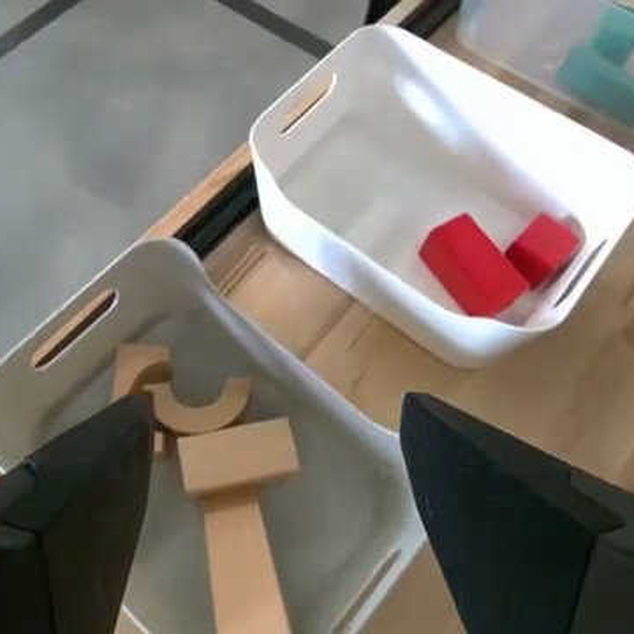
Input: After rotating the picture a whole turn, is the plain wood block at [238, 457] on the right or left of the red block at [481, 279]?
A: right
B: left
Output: B: left
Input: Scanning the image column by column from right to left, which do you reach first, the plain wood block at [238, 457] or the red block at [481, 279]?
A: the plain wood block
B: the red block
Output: B: the red block
